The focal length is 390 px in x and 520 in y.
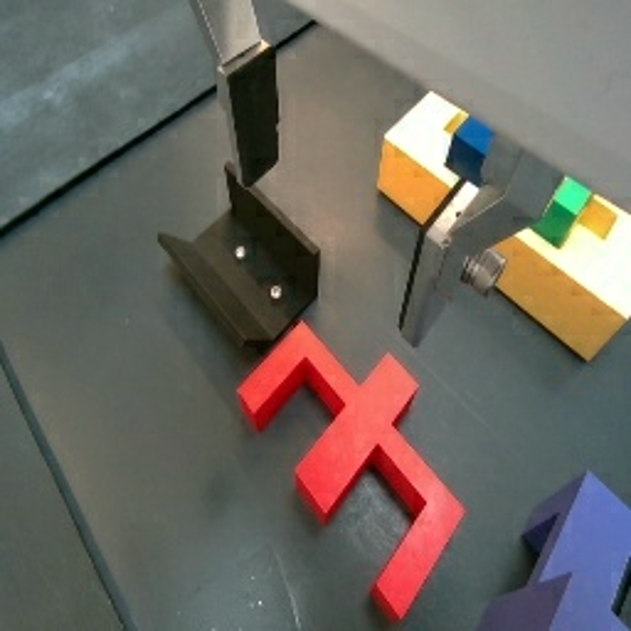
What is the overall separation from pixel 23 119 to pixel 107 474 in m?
0.369

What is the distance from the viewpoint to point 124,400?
0.316m

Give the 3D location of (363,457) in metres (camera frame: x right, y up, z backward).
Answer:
(0.038, -0.074, -0.265)

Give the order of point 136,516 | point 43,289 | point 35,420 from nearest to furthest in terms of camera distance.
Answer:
1. point 136,516
2. point 35,420
3. point 43,289

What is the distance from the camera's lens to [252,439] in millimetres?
302

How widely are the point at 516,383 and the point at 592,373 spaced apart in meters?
0.068

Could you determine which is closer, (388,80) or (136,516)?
(136,516)

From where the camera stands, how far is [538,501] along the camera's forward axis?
0.922 feet

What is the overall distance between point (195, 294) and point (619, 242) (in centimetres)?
36.6

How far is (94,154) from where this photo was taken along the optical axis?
0.436 metres

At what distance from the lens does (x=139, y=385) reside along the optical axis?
0.321 m

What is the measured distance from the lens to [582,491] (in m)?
0.219

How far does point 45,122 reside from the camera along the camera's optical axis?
458mm

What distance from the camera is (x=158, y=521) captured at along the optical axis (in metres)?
0.276

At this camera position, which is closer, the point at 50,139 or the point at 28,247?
the point at 28,247

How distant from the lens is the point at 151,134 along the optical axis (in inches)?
18.06

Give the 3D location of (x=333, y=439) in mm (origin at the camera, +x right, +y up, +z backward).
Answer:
(18, -66, -271)

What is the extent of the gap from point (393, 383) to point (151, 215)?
0.281m

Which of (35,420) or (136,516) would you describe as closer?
(136,516)

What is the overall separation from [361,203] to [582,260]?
20.3cm

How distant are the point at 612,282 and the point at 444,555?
0.673 feet

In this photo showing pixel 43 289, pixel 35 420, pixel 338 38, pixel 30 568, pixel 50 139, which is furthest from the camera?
pixel 338 38

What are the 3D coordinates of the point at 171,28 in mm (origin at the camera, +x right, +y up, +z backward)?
(-190, 298, -527)
